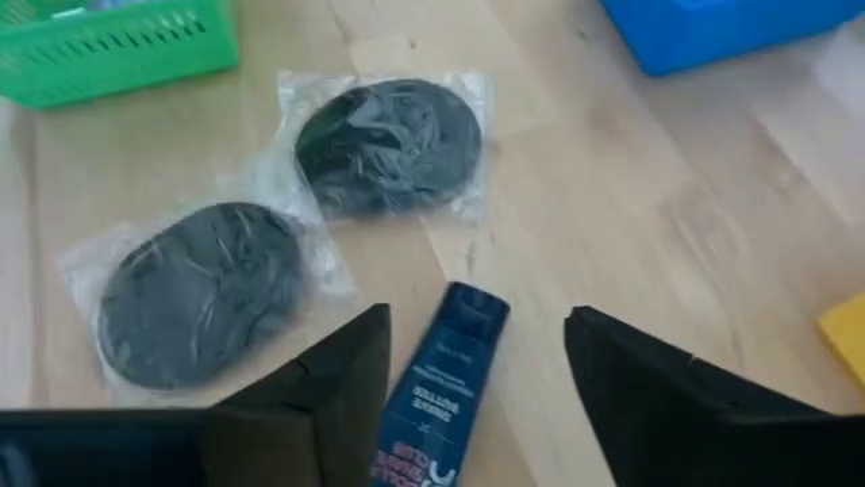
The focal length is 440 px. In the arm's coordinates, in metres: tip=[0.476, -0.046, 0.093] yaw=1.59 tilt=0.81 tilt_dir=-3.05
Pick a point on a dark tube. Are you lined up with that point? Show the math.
Dark tube: pixel (438, 390)
Going straight down, the gripper lands at: (476, 370)
Error right in the picture ~ -0.015 m
Error up in the picture ~ -0.007 m
Picture right, in the arm's axes = (cos(yaw), sin(yaw)) = (cos(1.59), sin(1.59)) = (-0.019, 1.000)
Picture up, in the arm's axes = (-sin(yaw), cos(yaw)) = (-1.000, -0.019)
Move = error right * picture right + error up * picture up = -0.015 * (-0.019, 1.000) + (-0.007) * (-1.000, -0.019) = (0.007, -0.015) m
Goal = tip + move = (0.476, -0.046) + (0.007, -0.015) = (0.483, -0.061) m
Distance to move = sqrt(0.007**2 + (-0.015)**2) = 0.017 m
Lined up (within 0.02 m)? 0.017 < 0.02, so yes
